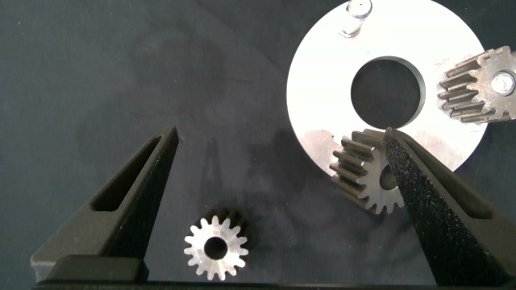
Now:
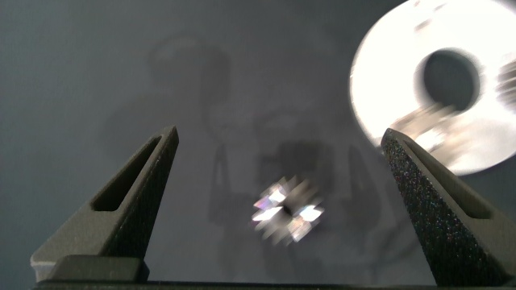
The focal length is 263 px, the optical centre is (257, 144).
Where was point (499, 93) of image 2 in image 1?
[442, 102]
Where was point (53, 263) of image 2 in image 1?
on the gripper
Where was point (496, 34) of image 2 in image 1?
[435, 37]
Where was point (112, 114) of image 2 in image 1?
[28, 148]
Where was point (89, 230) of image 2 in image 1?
on the gripper
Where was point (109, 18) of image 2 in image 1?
[14, 41]
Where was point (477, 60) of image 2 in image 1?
[418, 66]
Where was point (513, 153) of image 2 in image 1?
[459, 166]
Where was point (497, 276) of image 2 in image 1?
on the gripper
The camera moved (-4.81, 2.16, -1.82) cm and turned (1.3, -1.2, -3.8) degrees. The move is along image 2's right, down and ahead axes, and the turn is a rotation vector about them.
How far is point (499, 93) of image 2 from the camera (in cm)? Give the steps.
In image 1: (442, 102)
Lens distortion: small
Corrected for the turn = (442, 102) rotated by (-1.3, 1.2, 3.8) degrees = (452, 120)
Disparity in x = 452 − 499 = -47 px
Pixels from centre = 452 − 257 = 195 px
Depth = (focal length × move right − pixels from centre × move ahead) ÷ disparity = (263 × (-4.81) − 195 × (-1.82)) ÷ (-47) = (-1265.03 − (-354.9)) ÷ (-47) = -910.13 ÷ (-47) = 19.4 cm
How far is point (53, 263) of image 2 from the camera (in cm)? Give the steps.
In image 1: it moves with the camera, so can't triangulate
Depth ≈ 6.1 cm
